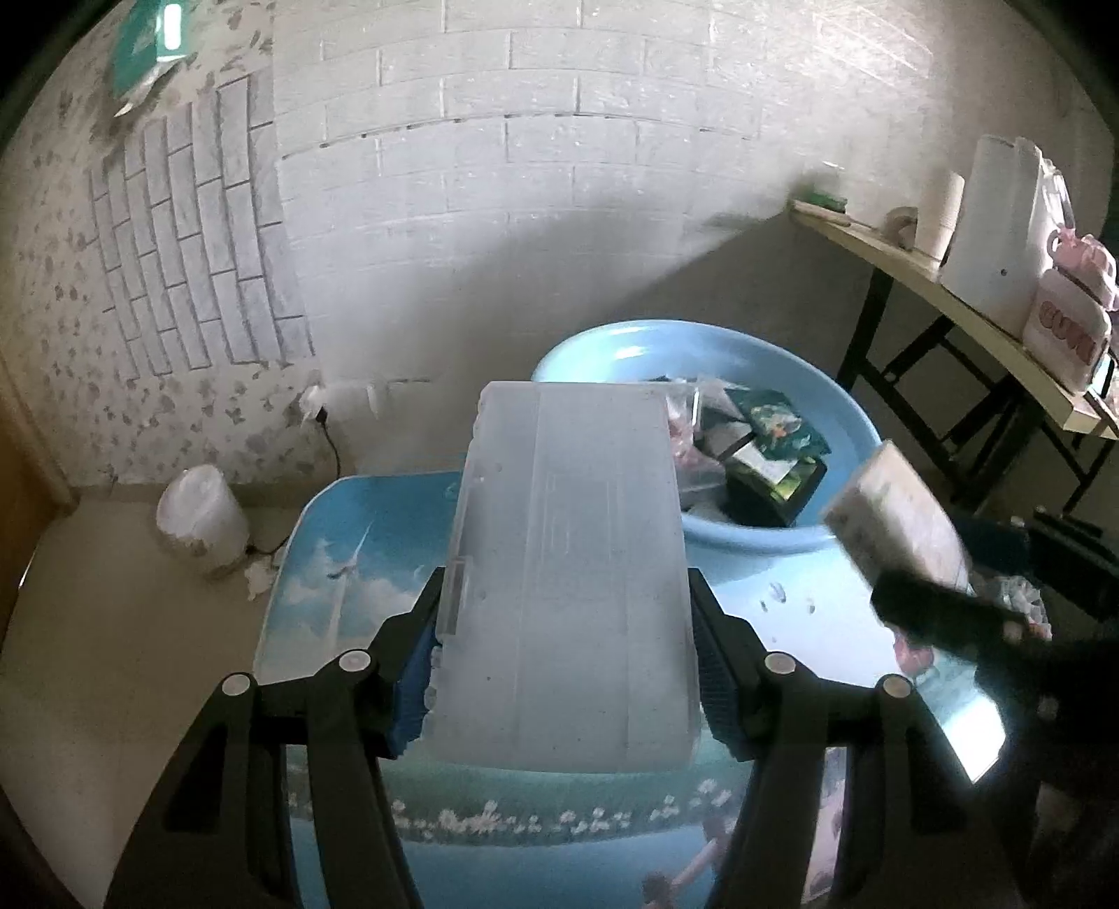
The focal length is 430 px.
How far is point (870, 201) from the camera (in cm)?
52.9
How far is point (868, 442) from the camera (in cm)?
24.8
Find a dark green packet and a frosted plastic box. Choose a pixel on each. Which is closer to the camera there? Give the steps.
Dark green packet: at (787, 437), depth ≈ 24.8 cm
Frosted plastic box: at (565, 664), depth ≈ 8.5 cm
Comparison: 8.5 < 24.8
Closer: frosted plastic box
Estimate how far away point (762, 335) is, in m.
0.742
